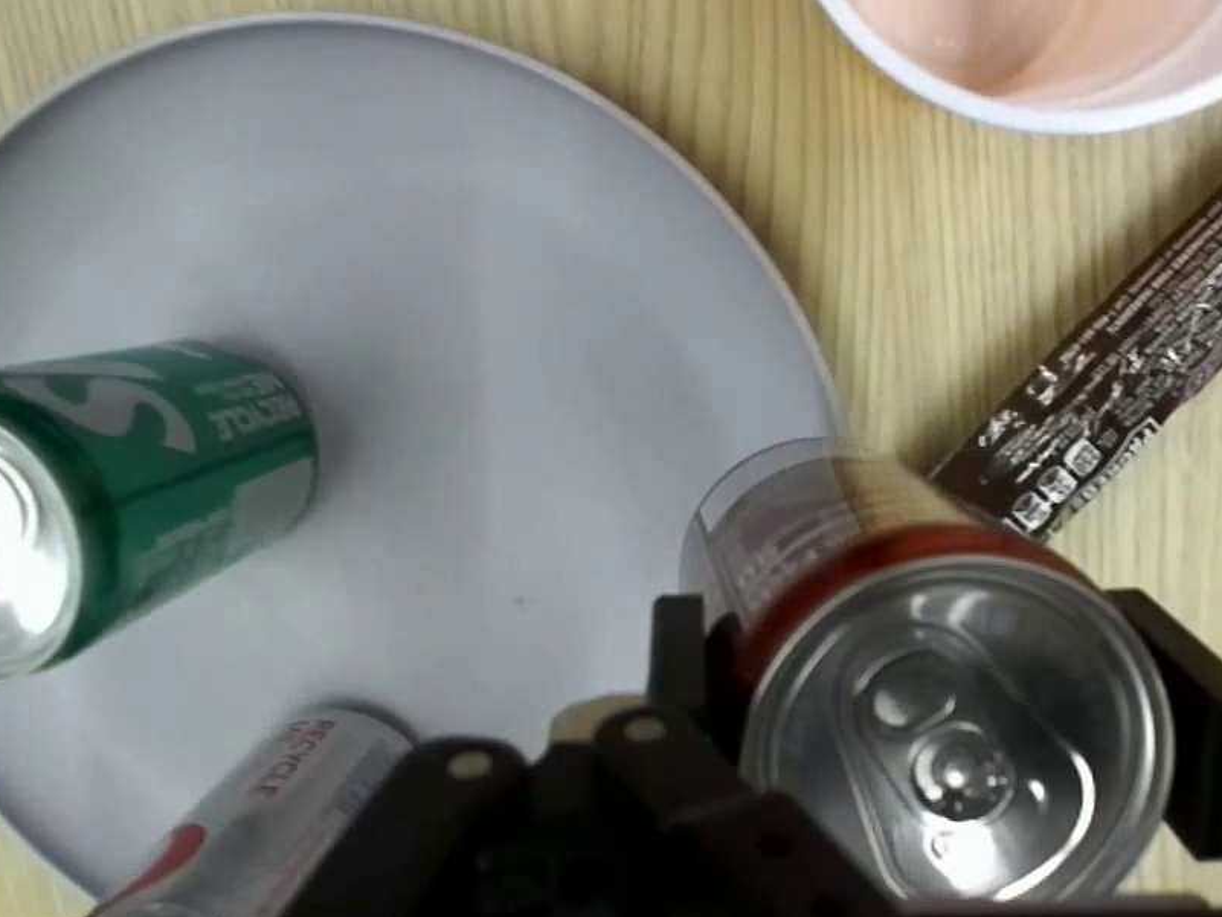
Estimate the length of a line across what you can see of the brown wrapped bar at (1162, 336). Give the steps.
Actual size: about 3.2 cm
Endpoints: (1117, 290), (1208, 383)
Apparent size = sqrt((1208 - 1117)^2 + (383 - 290)^2) = 130 px
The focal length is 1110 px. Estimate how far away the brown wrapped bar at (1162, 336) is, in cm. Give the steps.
Distance from the camera = focal length * actual size / apparent size = 1110 * 3.2 / 130 = 27.3 cm
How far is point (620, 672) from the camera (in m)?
0.31
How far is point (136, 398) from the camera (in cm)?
22.5
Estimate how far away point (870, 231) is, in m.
0.28
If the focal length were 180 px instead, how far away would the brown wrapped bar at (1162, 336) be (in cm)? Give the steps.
Distance from the camera = focal length * actual size / apparent size = 180 * 3.2 / 130 = 4.4 cm
